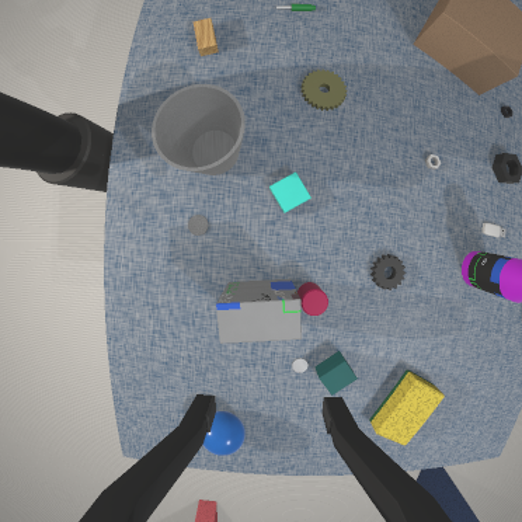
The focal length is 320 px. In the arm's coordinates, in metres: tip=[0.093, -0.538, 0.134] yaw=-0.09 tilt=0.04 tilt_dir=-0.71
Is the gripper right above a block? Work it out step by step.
Block: pixel (336, 373)
Where the gripper would land: (266, 331)
Gap right in the picture: about 0.081 m
Gap up in the picture: about -0.074 m
Picture right, in the arm's axes = (cos(yaw), sin(yaw)) = (cos(-0.09), sin(-0.09)) = (0.996, -0.090)
Picture up, in the arm's axes = (-sin(yaw), cos(yaw)) = (0.090, 0.996)
Move = gap right * picture right + gap up * picture up = 0.081 * (0.996, -0.090) + (-0.074) * (0.090, 0.996) = (0.074, -0.081) m
Goal = tip + move = (0.093, -0.538) + (0.074, -0.081) = (0.167, -0.619) m
Length of the move = sqrt(0.074^2 + (-0.081)^2) = 0.110 m
Lined up (within 0.02 m)? 0.110 >= 0.02, so no
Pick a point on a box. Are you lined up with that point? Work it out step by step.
Box: pixel (258, 312)
Where the gripper would land: (266, 331)
Gap right in the picture: about -0.007 m
Gap up in the picture: about 0.016 m
Picture right, in the arm's axes = (cos(yaw), sin(yaw)) = (cos(-0.09), sin(-0.09)) = (0.996, -0.090)
Picture up, in the arm's axes = (-sin(yaw), cos(yaw)) = (0.090, 0.996)
Move = gap right * picture right + gap up * picture up = -0.007 * (0.996, -0.090) + 0.016 * (0.090, 0.996) = (-0.006, 0.017) m
Goal = tip + move = (0.093, -0.538) + (-0.006, 0.017) = (0.087, -0.521) m
Length of the move = sqrt((-0.006)^2 + 0.017^2) = 0.018 m
Lined up (within 0.02 m)? 0.018 < 0.02, so yes
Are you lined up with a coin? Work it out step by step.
Coin: pixel (299, 365)
Where the gripper would land: (266, 331)
Gap right in the picture: about 0.042 m
Gap up in the picture: about -0.077 m
Picture right, in the arm's axes = (cos(yaw), sin(yaw)) = (cos(-0.09), sin(-0.09)) = (0.996, -0.090)
Picture up, in the arm's axes = (-sin(yaw), cos(yaw)) = (0.090, 0.996)
Move = gap right * picture right + gap up * picture up = 0.042 * (0.996, -0.090) + (-0.077) * (0.090, 0.996) = (0.035, -0.080) m
Goal = tip + move = (0.093, -0.538) + (0.035, -0.080) = (0.128, -0.618) m
Length of the move = sqrt(0.035^2 + (-0.080)^2) = 0.087 m
Lined up (within 0.02 m)? 0.087 >= 0.02, so no
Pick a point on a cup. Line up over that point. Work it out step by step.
Cup: pixel (199, 129)
Where the gripper would land: (266, 331)
Gap right in the picture: about -0.072 m
Gap up in the picture: about 0.190 m
Picture right, in the arm's axes = (cos(yaw), sin(yaw)) = (cos(-0.09), sin(-0.09)) = (0.996, -0.090)
Picture up, in the arm's axes = (-sin(yaw), cos(yaw)) = (0.090, 0.996)
Move = gap right * picture right + gap up * picture up = -0.072 * (0.996, -0.090) + 0.190 * (0.090, 0.996) = (-0.055, 0.196) m
Goal = tip + move = (0.093, -0.538) + (-0.055, 0.196) = (0.038, -0.342) m
Length of the move = sqrt((-0.055)^2 + 0.196^2) = 0.204 m
Lined up to begin with (within 0.02 m)? 0.204 >= 0.02, so no
